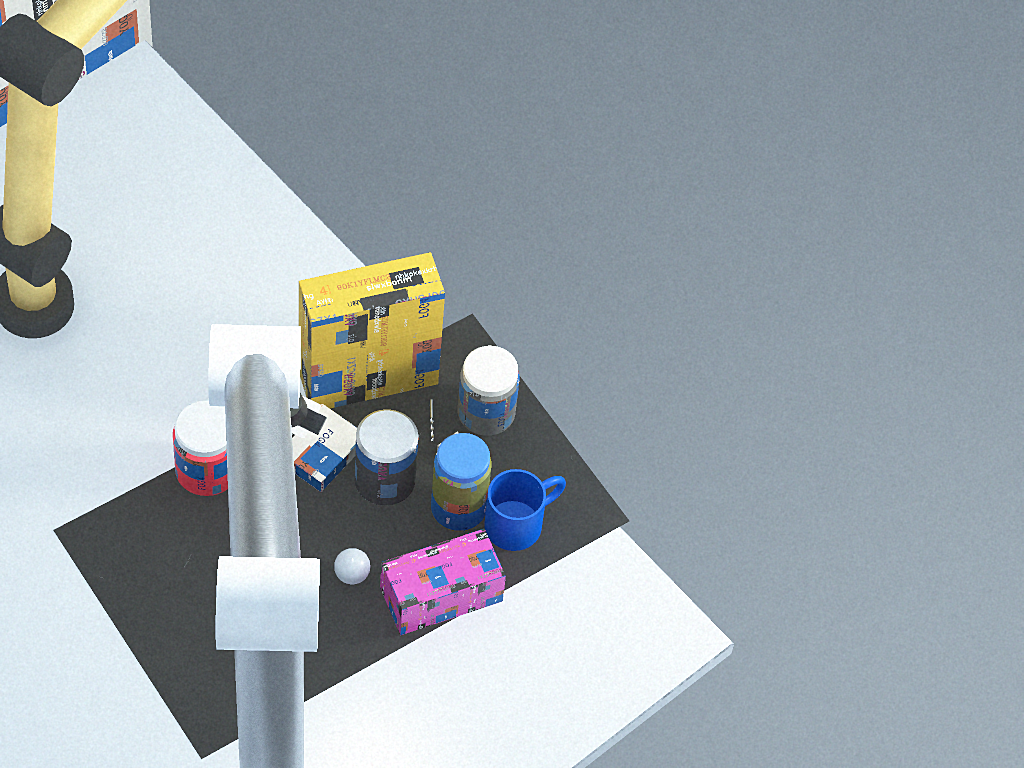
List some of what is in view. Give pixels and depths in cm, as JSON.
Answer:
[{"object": "jar", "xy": [461, 482], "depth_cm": 341.2}, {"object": "box", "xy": [442, 581], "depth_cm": 340.3}]

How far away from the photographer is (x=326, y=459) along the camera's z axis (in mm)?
3526

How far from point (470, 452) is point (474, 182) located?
119.0 cm

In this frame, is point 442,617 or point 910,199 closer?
point 442,617

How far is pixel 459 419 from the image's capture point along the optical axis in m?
3.597

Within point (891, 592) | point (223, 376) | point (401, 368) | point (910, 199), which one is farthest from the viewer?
point (910, 199)

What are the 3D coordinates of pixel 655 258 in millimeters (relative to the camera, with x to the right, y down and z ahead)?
(221, -193, 4489)

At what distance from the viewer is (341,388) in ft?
11.684

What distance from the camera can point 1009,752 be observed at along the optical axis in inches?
160.79

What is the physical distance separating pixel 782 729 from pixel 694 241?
83.0cm

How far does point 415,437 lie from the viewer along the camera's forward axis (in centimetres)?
345.3

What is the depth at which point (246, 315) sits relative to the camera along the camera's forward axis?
366.0cm

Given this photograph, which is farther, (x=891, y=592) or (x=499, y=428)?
(x=891, y=592)

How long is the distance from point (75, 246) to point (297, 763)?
94.4 cm

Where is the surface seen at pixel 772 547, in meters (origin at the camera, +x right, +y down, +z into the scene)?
(0.378, 0.237, 4.234)

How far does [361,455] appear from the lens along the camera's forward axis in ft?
11.318

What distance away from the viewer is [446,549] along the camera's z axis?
3.425 metres

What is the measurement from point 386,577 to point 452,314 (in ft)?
3.467
